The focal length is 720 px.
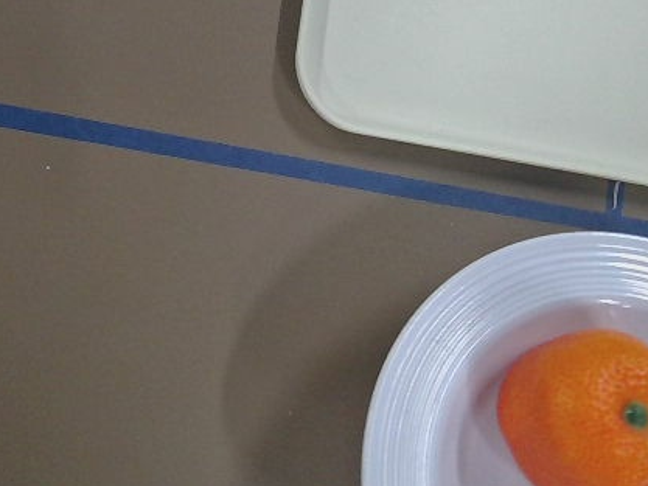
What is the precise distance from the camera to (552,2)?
14.76 inches

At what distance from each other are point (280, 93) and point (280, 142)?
2.3cm

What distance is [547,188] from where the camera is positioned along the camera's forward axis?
0.38 meters

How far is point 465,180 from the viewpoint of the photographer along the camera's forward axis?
1.202 feet

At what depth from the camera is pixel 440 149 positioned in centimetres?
36.2

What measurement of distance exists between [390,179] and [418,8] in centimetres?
8.5

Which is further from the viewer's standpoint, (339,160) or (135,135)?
(339,160)

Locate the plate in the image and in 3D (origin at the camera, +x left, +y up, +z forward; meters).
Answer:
(418, 469), at (-0.039, -0.094, 0.305)

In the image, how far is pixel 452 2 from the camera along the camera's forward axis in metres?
0.36

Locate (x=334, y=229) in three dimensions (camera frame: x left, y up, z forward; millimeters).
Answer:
(-5, 7, 346)

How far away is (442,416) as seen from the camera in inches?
12.23

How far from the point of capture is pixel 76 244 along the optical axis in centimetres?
31.1

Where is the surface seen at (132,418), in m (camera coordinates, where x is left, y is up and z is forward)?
(0.086, -0.079, 0.320)

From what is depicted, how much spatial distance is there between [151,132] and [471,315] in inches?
6.35

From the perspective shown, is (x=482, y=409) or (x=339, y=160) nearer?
(x=482, y=409)

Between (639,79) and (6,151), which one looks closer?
(6,151)

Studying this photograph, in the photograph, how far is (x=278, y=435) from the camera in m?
0.34

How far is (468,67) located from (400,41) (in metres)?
0.04
